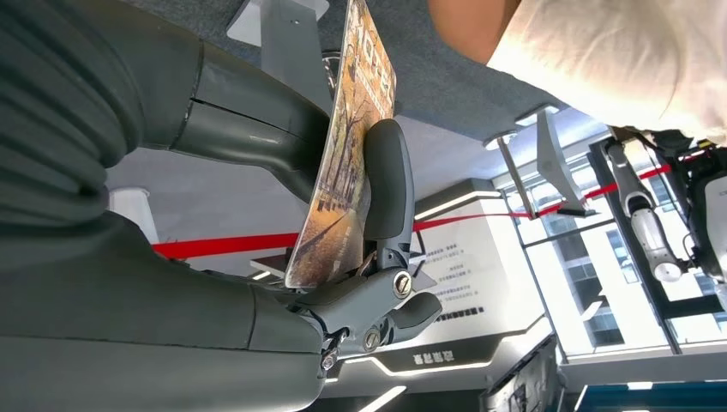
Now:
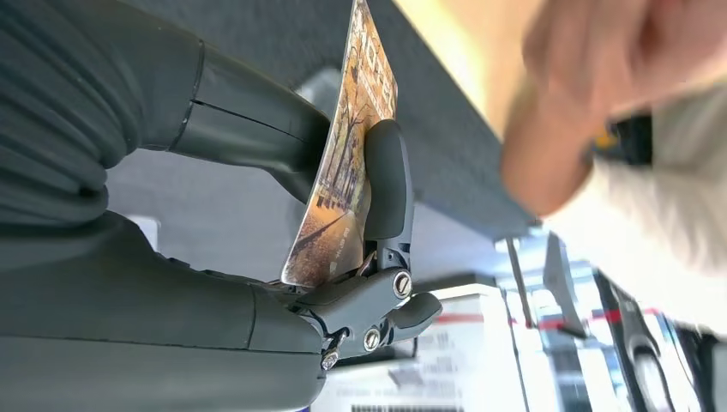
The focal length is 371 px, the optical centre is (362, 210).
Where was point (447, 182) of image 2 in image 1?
[424, 86]
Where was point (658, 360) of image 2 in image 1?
[654, 211]
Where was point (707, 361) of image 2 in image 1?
[699, 198]
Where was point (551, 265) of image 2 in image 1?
[544, 153]
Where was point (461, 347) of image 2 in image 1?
[470, 251]
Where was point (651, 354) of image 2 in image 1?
[647, 207]
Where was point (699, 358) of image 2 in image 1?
[691, 199]
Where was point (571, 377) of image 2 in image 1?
[578, 259]
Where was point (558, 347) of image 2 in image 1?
[561, 229]
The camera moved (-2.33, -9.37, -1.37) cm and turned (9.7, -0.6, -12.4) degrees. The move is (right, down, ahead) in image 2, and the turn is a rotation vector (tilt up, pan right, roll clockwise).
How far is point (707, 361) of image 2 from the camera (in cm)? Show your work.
In image 1: (699, 198)
Lens distortion: small
With the camera's turn undone = (699, 198) rotated by (-9.7, 0.6, 12.4) degrees = (703, 337)
Disparity in y = 337 - 361 = -24 px
Pixels from centre = 337 - 210 = 127 px
Depth = (focal length × move down - pixels from centre × move ahead) / disparity = (371 × (-9.37) - 127 × (-1.37)) / (-24) = (-3476.27 - (-173.99)) / (-24) = -3302.28 / (-24) = 137.6 cm
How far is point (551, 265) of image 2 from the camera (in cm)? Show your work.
In image 1: (544, 153)
Lens distortion: small
With the camera's turn undone = (544, 153) rotated by (-9.7, 0.6, 12.4) degrees = (550, 256)
Disparity in y = 256 - 265 = -9 px, too small to triangulate
Depth by eye ≈ 341.0 cm
